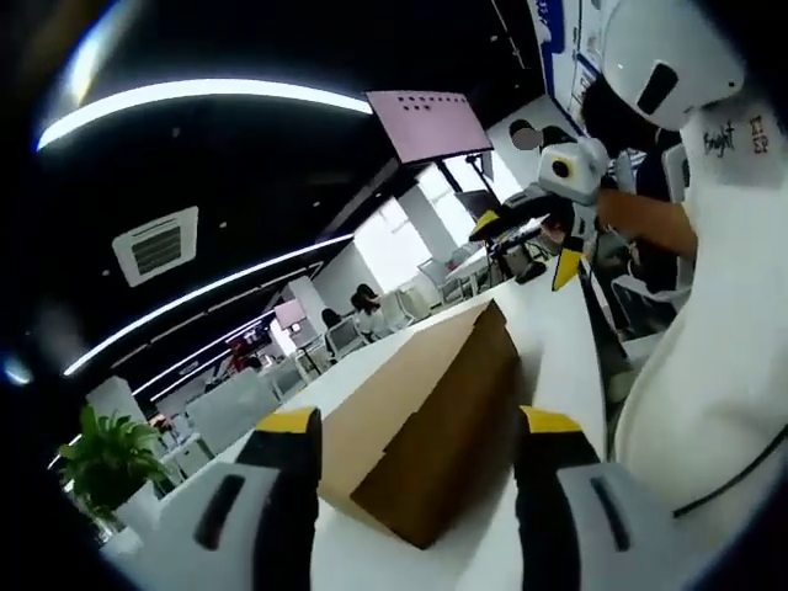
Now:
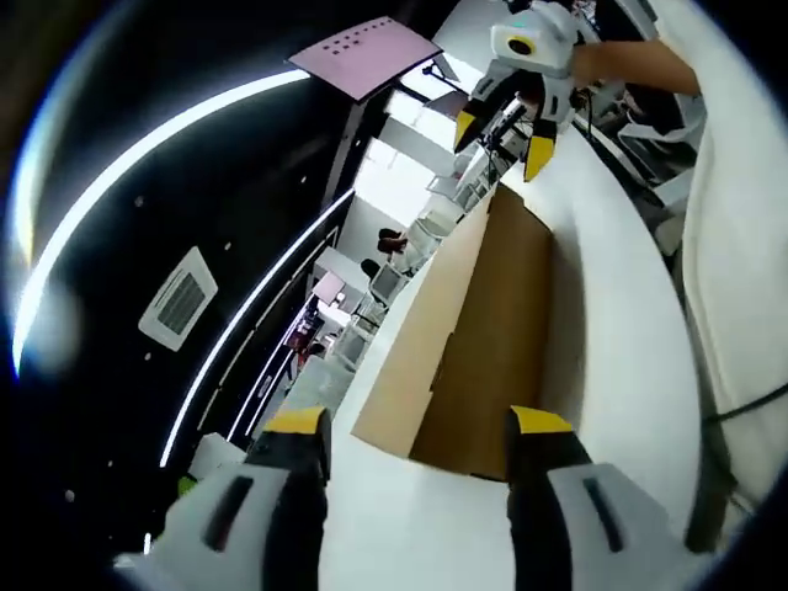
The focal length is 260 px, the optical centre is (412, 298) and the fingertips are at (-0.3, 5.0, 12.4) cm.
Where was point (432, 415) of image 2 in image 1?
[378, 471]
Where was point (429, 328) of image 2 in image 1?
[389, 398]
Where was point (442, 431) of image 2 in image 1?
[382, 487]
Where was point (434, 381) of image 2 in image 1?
[388, 444]
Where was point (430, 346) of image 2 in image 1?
[387, 415]
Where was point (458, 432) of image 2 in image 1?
[395, 496]
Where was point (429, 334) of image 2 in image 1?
[388, 404]
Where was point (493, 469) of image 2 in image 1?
[415, 534]
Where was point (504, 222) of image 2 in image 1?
[484, 335]
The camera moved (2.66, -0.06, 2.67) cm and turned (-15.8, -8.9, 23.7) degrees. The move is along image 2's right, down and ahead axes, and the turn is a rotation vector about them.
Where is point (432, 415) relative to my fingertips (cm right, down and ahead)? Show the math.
Match in image 1: (378, 471)
Lens distortion: too large to triangulate
Depth ≈ 13.2 cm
Right of the camera ≈ 1.1 cm
Down from the camera ≈ 6.4 cm
From the fingertips = (right, down, depth) − fingertips = (1.1, 6.4, 13.2) − (-0.3, 5.0, 12.4) = (1.4, 1.4, 0.8) cm
Would closing now pinch that exact spot? maybe
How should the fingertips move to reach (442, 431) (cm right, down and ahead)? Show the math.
Match in image 1: (382, 487)
Lens distortion: too large to triangulate
Depth ≈ 13.0 cm
Right of the camera ≈ 1.7 cm
Down from the camera ≈ 7.3 cm
From the fingertips = (right, down, depth) − fingertips = (1.7, 7.3, 13.0) − (-0.3, 5.0, 12.4) = (2.0, 2.3, 0.6) cm
Would closing now pinch that exact spot? no
